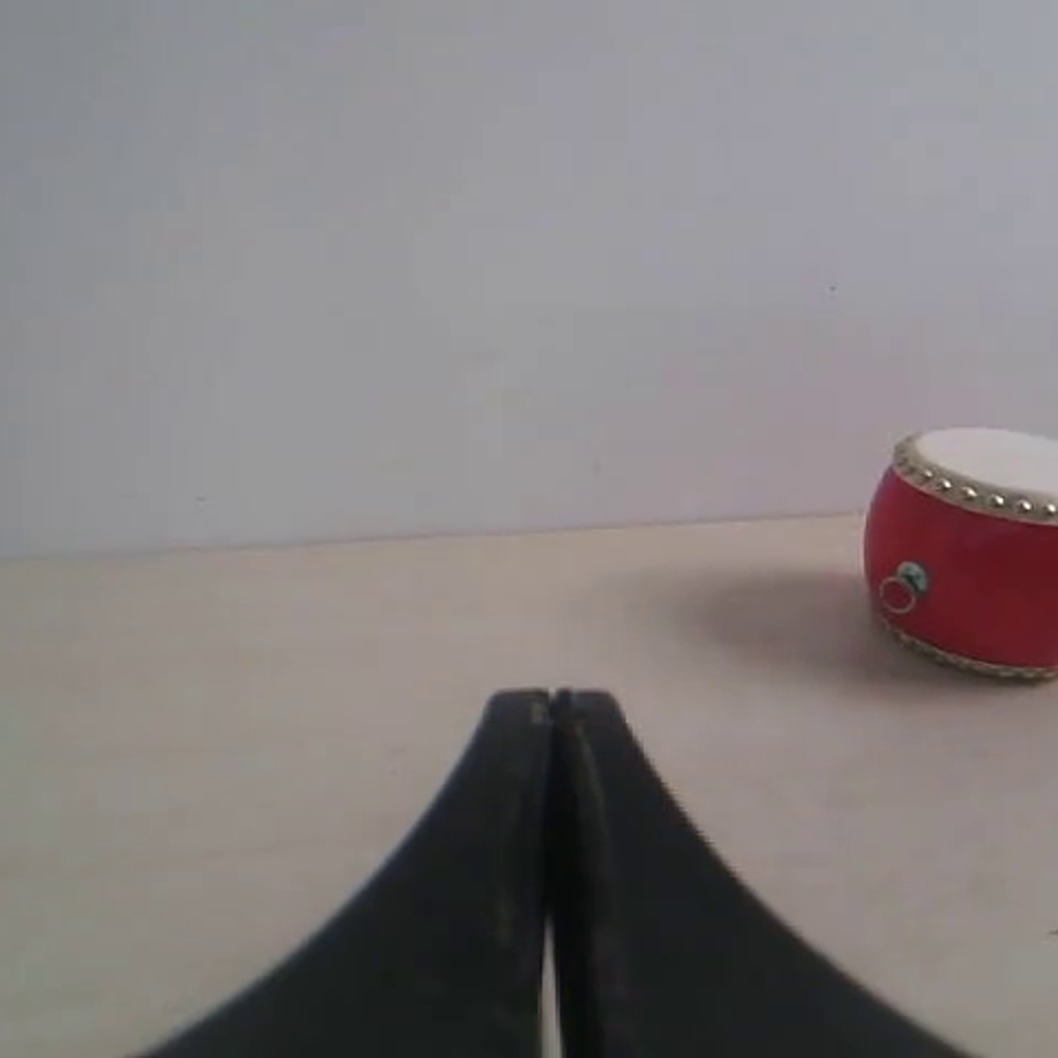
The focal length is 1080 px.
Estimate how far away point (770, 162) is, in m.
0.652
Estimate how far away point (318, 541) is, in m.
0.687
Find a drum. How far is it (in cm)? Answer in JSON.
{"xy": [1001, 554], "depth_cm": 53.5}
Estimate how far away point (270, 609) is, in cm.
61.3
